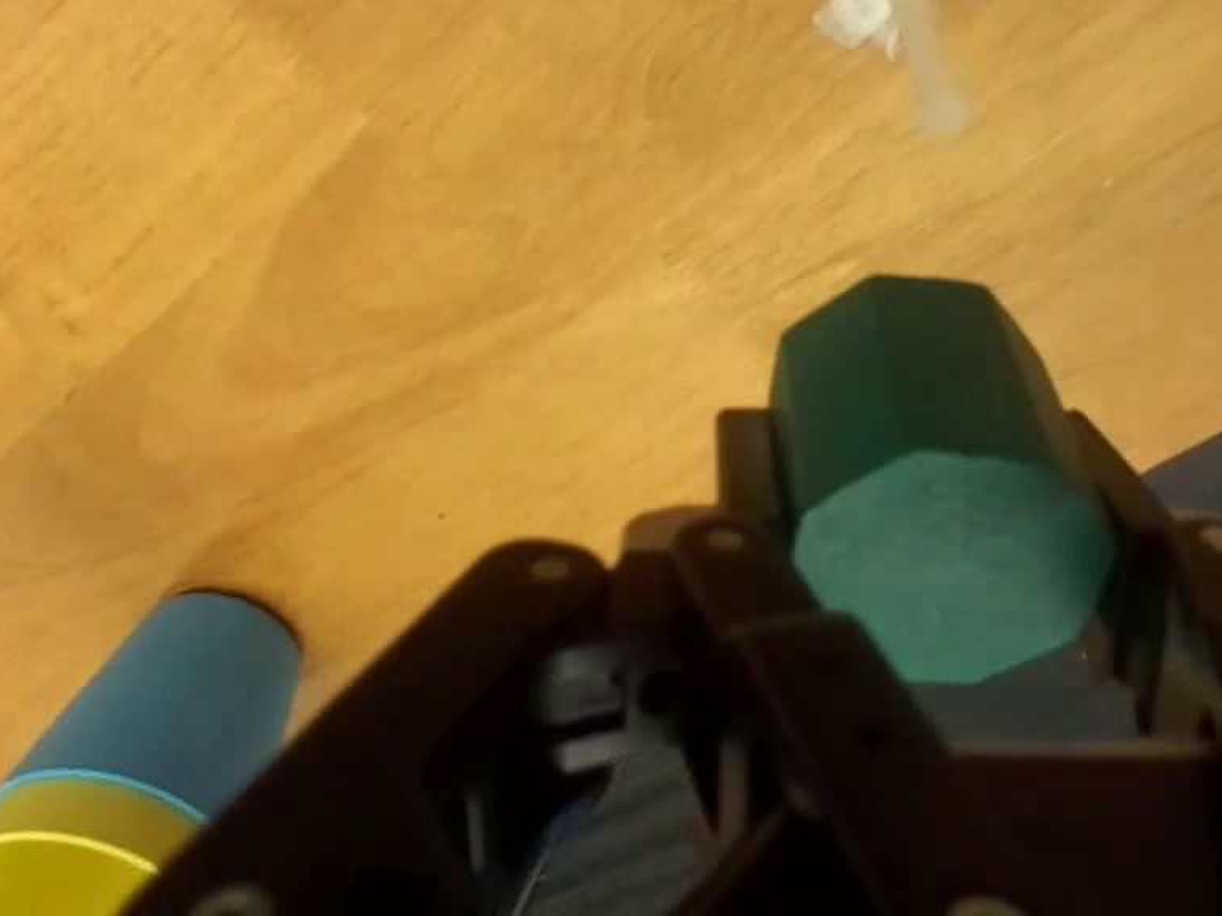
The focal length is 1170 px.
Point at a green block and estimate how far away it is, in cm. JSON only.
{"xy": [953, 539], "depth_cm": 13.1}
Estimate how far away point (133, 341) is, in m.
0.342
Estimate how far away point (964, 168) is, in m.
0.296
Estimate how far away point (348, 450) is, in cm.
35.9
